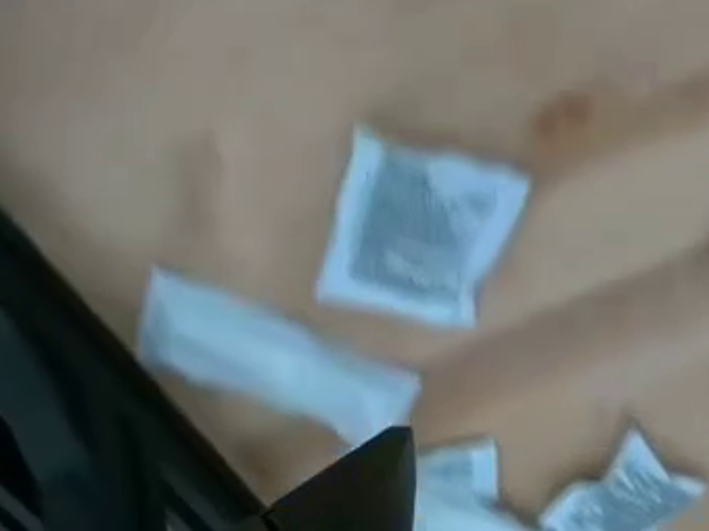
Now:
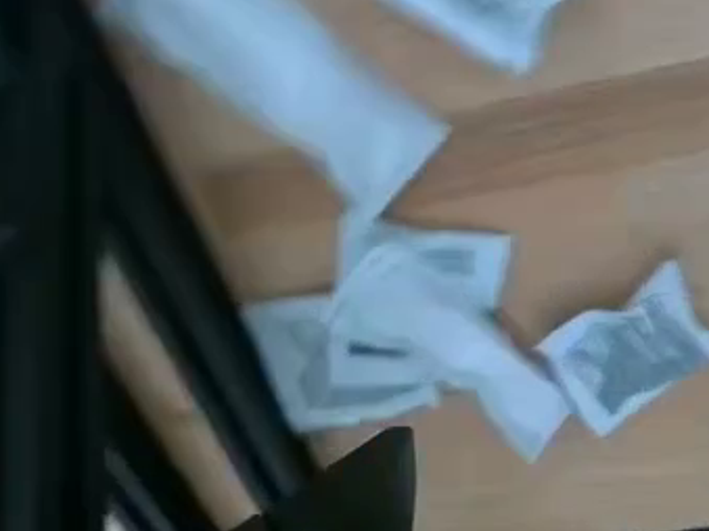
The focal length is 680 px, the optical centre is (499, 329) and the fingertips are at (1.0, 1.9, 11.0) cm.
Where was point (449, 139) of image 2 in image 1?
[423, 384]
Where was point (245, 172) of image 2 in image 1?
[271, 443]
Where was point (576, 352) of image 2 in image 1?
[574, 517]
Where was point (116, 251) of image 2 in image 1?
[177, 528]
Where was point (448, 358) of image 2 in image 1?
out of view
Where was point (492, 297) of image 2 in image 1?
[494, 491]
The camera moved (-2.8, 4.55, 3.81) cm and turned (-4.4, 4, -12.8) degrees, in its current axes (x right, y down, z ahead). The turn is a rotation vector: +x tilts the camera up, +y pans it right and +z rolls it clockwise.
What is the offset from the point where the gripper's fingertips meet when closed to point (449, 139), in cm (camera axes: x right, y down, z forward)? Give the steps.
In image 1: (423, 384)
Lens distortion: small
Without the rotation = (423, 384) rotated by (4.4, -4, 12.8) degrees = (370, 309)
Shift in y = 309 − 139 = 170 px
Pixels from centre = 309 − 329 = -20 px
Depth = (focal length × move down − pixels from centre × move ahead) / shift = (680 × 4.55 − (-20) × 3.81) / 170 = (3094 − (-76.2)) / 170 = 3170.2 / 170 = 18.6 cm
Right of the camera = (x − centre x) × depth / focal length = (449 − 499) × 18.6 / 680 = -1.4 cm
Down from the camera = (y − centre y) × depth / focal length = (139 − 329) × 18.6 / 680 = -5.2 cm
Offset = (right, down, depth) − fingertips = (-1.4, -5.2, 18.6) − (1.0, 1.9, 11.0) = (-2.4, -7.1, 7.6) cm
Would the fingertips close on that exact spot? no
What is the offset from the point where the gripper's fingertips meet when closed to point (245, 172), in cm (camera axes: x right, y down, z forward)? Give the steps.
In image 1: (271, 443)
Lens distortion: small
Without the rotation = (271, 443) rotated by (4.4, -4, 12.8) degrees = (205, 333)
Shift in y = 333 − 172 = 161 px
Pixels from centre = 333 − 329 = 4 px
Depth = (focal length × move down − pixels from centre × move ahead) / shift = (680 × 4.55 − 4 × 3.81) / 161 = (3094 − 15.24) / 161 = 3078.76 / 161 = 19.1 cm
Right of the camera = (x − centre x) × depth / focal length = (245 − 499) × 19.1 / 680 = -7.1 cm
Down from the camera = (y − centre y) × depth / focal length = (172 − 329) × 19.1 / 680 = -4.4 cm
Offset = (right, down, depth) − fingertips = (-7.1, -4.4, 19.1) − (1.0, 1.9, 11.0) = (-8.1, -6.3, 8.1) cm
Would the fingertips close on that exact spot? no
